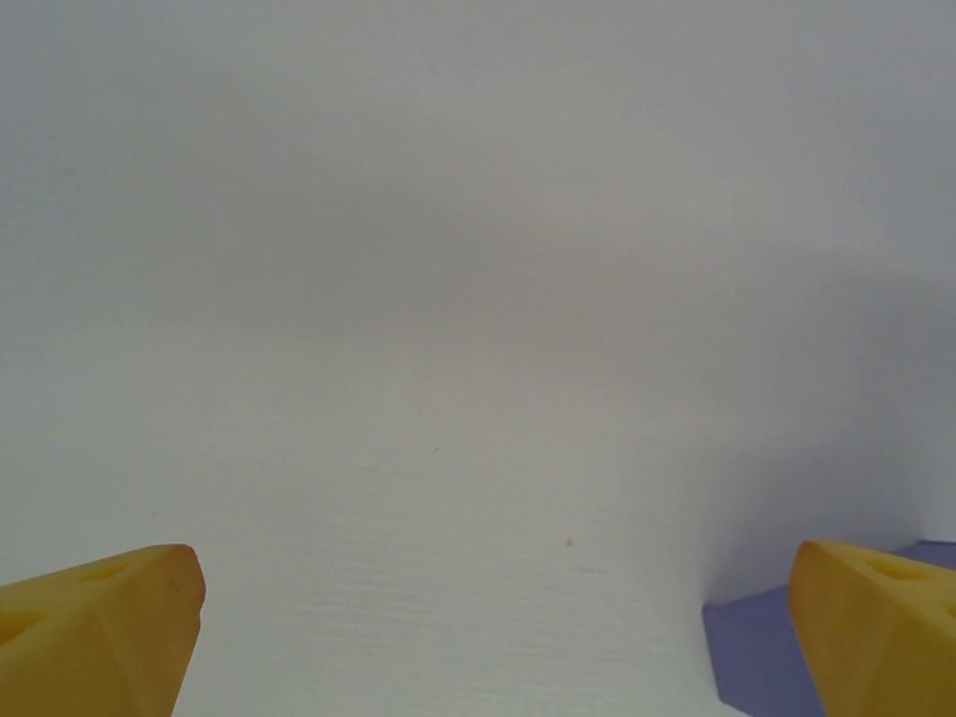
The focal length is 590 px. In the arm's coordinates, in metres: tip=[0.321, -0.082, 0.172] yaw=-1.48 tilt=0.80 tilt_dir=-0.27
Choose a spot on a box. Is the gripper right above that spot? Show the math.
Box: at (755, 657)
Where the gripper would land: (353, 543)
Offset right in the image ≈ 0.164 m
Offset up in the image ≈ -0.046 m
Image right, in the arm's axes = (cos(yaw), sin(yaw)) = (cos(-1.48), sin(-1.48)) = (0.091, -0.996)
Image up, in the arm's axes = (-sin(yaw), cos(yaw)) = (0.996, 0.091)
Move = offset right × image right + offset up × image up = 0.164 × (0.091, -0.996) + (-0.046) × (0.996, 0.091) = (-0.031, -0.168) m
Target = tip + move = (0.321, -0.082) + (-0.031, -0.168) = (0.290, -0.250) m
Length of the move = √((-0.031)² + (-0.168)²) = 0.171 m
Lined up (within 0.02 m)? 0.171 ≥ 0.02, so no
